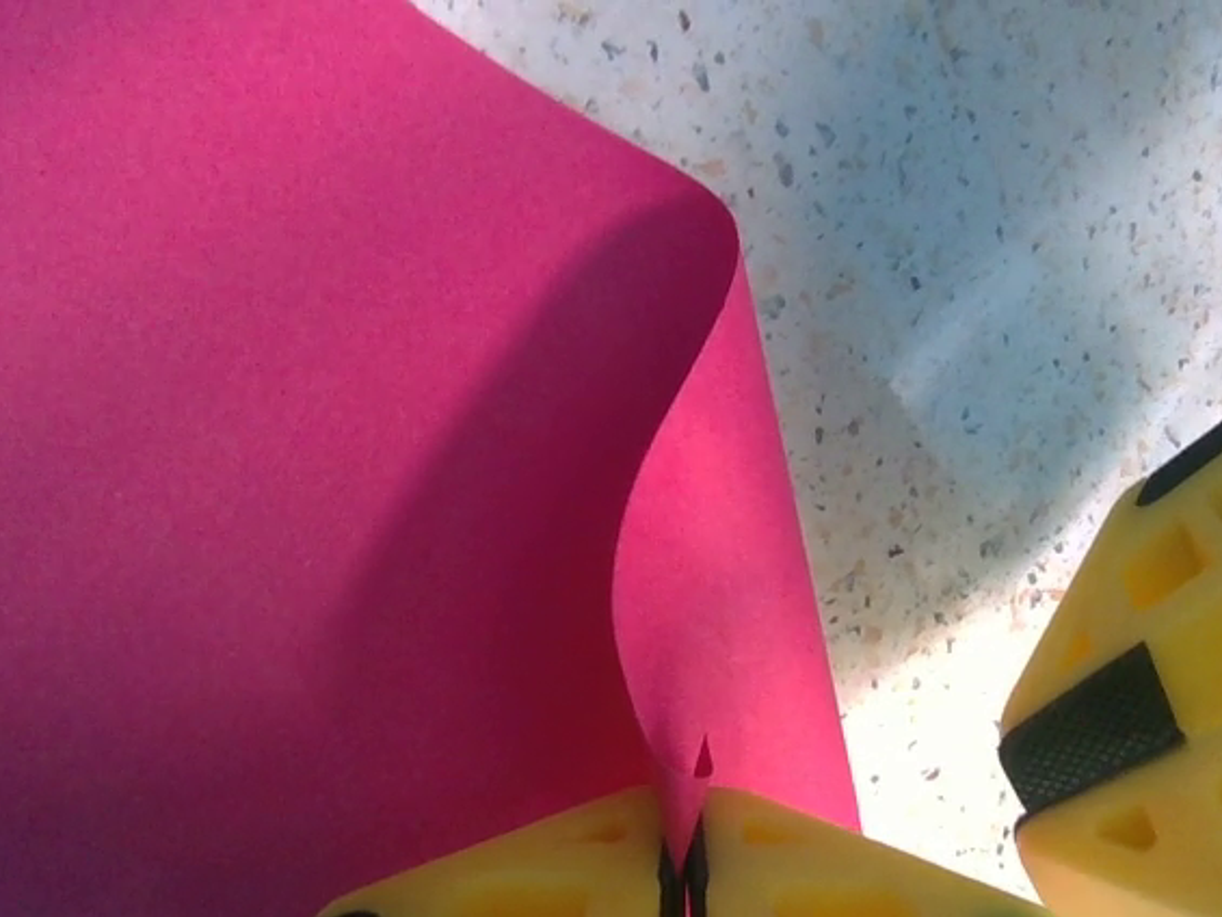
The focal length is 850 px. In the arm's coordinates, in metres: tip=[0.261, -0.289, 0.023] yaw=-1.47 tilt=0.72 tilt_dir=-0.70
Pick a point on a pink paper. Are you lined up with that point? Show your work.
Pink paper: pixel (394, 550)
Where the gripper would land if it went straight down: (636, 797)
Error right in the picture ≈ -0.028 m
Error up in the picture ≈ 0.031 m
Picture right, in the arm's axes = (cos(yaw), sin(yaw)) = (cos(-1.47), sin(-1.47)) = (0.101, -0.995)
Picture up, in the arm's axes = (-sin(yaw), cos(yaw)) = (0.995, 0.101)
Move = error right * picture right + error up * picture up = -0.028 * (0.101, -0.995) + 0.031 * (0.995, 0.101) = (0.028, 0.031) m
Target = tip + move = (0.261, -0.289) + (0.028, 0.031) = (0.289, -0.258) m
Distance to move = sqrt(0.028^2 + 0.031^2) = 0.042 m
Lined up (within 0.02 m)? 0.042 >= 0.02, so no
